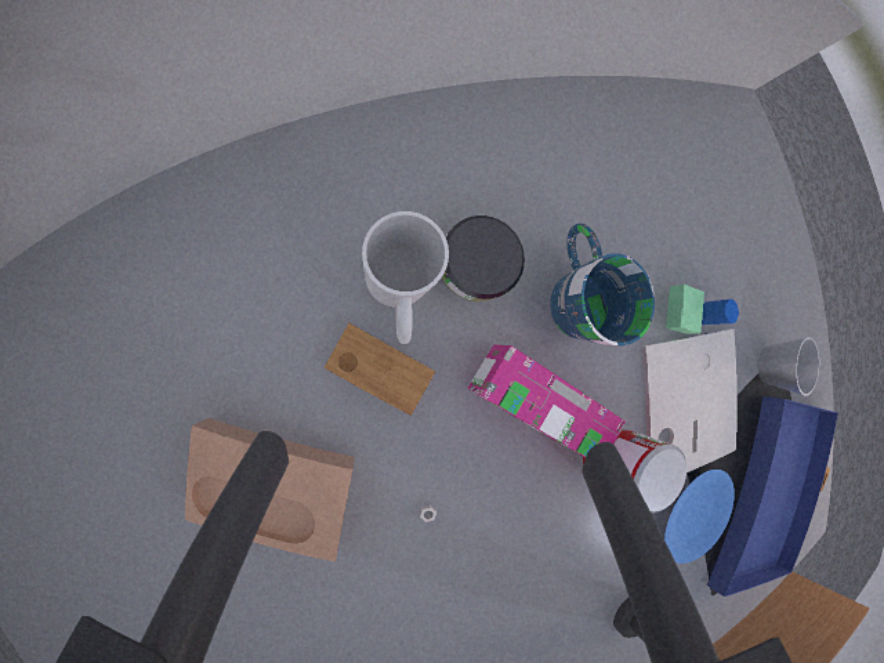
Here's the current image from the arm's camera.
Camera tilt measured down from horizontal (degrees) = 80
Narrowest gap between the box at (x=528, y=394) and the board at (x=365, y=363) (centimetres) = 4.0
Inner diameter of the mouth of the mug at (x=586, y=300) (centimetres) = 8.4
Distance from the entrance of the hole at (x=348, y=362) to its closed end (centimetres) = 0.7
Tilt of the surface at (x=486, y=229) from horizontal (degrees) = 0
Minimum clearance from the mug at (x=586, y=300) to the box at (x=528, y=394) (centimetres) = 4.9
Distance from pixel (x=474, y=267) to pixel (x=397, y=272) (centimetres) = 7.9
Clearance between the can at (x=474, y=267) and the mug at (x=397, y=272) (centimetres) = 1.0
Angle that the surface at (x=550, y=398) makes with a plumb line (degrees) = 90
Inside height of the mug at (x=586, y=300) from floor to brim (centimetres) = 7.9
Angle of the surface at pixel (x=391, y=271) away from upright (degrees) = 90
